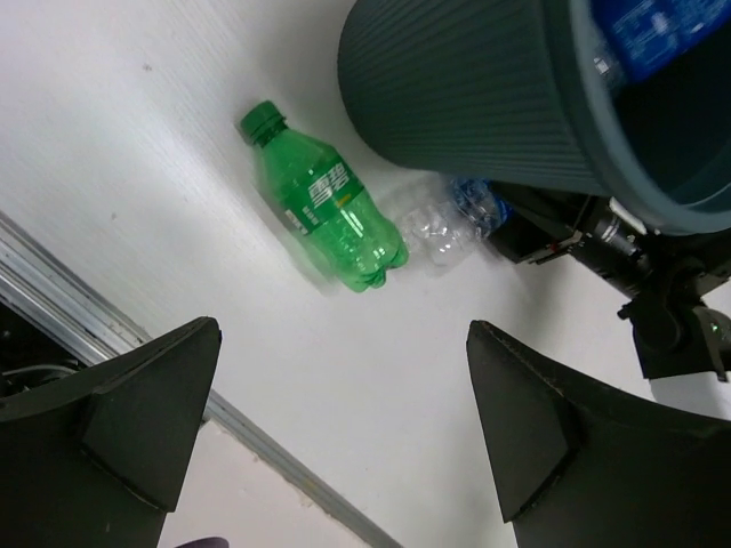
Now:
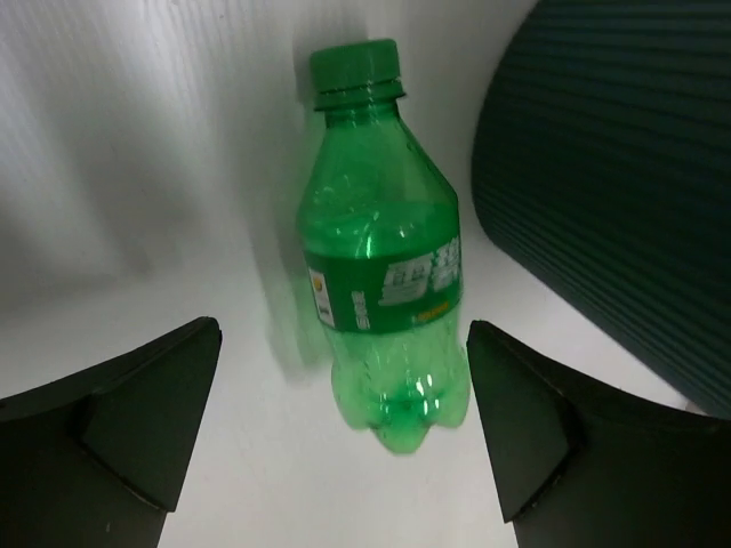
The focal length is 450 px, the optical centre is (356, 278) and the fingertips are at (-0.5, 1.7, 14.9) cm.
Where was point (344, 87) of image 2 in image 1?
[257, 127]
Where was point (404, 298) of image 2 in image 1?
[324, 199]
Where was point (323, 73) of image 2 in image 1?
[246, 126]
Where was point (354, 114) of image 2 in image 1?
[269, 135]
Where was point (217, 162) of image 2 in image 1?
[224, 186]
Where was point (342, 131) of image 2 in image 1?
[267, 145]
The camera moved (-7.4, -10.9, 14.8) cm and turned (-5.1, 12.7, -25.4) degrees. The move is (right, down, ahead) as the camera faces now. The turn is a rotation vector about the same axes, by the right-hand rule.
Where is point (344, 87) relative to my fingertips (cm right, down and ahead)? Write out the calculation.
In image 1: (257, 127)
Lens distortion: small
Without the rotation = (257, 127) rotated by (5.1, -12.7, 25.4) degrees = (237, 17)
Disparity in x = 237 - 344 = -107 px
Pixels from centre = 237 - 356 = -119 px
Depth = (focal length * move right - pixels from centre * move ahead) / disparity = (450 * (-7.4) - (-119) * 14.8) / (-107) = (-3330 - (-1761.2)) / (-107) = -1568.8 / (-107) = 14.7 cm
Right of the camera = (x - centre x) * depth / focal length = (344 - 356) * 14.7 / 450 = -0.4 cm
Down from the camera = (y - centre y) * depth / focal length = (87 - 278) * 14.7 / 450 = -6.2 cm
From the fingertips = (right, down, depth) - fingertips = (-0.4, -6.2, 14.7) - (-0.5, 1.7, 14.9) = (0.1, -7.9, -0.2) cm
Between the fingers? no
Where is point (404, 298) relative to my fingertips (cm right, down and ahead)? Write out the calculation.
In image 1: (324, 199)
Lens distortion: small
Without the rotation = (324, 199) rotated by (5.1, -12.7, 25.4) degrees = (271, 126)
Disparity in y = 126 - 298 = -172 px
Pixels from centre = 126 - 278 = -152 px
Depth = (focal length * move down - pixels from centre * move ahead) / disparity = (450 * (-10.9) - (-152) * 14.8) / (-172) = (-4905 - (-2249.6)) / (-172) = -2655.4 / (-172) = 15.4 cm
Right of the camera = (x - centre x) * depth / focal length = (404 - 356) * 15.4 / 450 = 1.6 cm
Down from the camera = (y - centre y) * depth / focal length = (298 - 278) * 15.4 / 450 = 0.7 cm
From the fingertips = (right, down, depth) - fingertips = (1.6, 0.7, 15.4) - (-0.5, 1.7, 14.9) = (2.1, -1.0, 0.5) cm
Between the fingers? maybe
